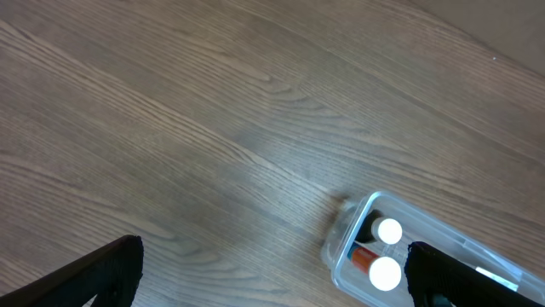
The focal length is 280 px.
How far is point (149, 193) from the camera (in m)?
0.40
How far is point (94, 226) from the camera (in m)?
0.39
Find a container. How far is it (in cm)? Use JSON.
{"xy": [424, 228], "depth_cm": 44.6}
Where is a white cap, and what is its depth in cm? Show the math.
Pixel: (385, 269)
Opposite edges: (372, 261), (396, 285)
Apparent span = √((396 - 372)² + (285 - 261)²) = 34 px
Real span ≈ 3.4 cm
Depth = focal length × real span / apparent span = 280 × 3.4 / 34 = 28.0 cm
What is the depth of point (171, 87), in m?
0.43
